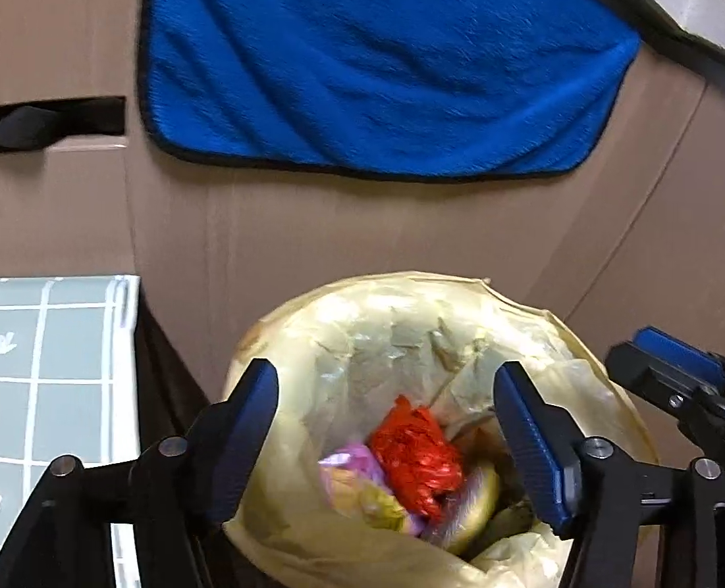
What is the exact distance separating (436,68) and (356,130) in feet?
0.201

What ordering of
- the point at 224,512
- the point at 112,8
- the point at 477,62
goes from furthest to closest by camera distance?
the point at 477,62 > the point at 112,8 > the point at 224,512

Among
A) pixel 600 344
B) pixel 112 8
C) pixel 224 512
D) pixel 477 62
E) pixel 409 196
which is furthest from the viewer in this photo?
pixel 600 344

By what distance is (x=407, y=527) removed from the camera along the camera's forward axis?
0.979 feet

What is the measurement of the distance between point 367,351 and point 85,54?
26.1 centimetres

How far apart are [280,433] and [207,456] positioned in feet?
0.390

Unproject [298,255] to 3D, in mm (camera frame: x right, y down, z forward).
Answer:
(-47, -28, 293)

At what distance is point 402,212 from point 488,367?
13.7cm

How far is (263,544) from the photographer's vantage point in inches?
6.01

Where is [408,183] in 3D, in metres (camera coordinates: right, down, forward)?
(0.033, -0.079, 0.279)

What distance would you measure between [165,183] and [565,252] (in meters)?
0.392

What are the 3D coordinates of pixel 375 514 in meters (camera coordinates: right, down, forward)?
(0.008, 0.184, 0.301)

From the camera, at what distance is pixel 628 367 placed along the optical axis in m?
0.142

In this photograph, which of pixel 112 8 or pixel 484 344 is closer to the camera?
pixel 112 8

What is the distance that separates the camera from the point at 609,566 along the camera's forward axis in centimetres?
4.6

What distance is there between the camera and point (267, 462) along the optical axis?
0.596 feet

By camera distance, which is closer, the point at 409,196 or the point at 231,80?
the point at 231,80

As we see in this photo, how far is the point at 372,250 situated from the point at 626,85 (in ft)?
0.909

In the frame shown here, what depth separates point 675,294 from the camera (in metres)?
0.289

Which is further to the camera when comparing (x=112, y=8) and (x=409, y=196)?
(x=409, y=196)

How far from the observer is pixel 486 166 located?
270 millimetres

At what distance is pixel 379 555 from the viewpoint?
159 mm

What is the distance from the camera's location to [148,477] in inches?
2.74
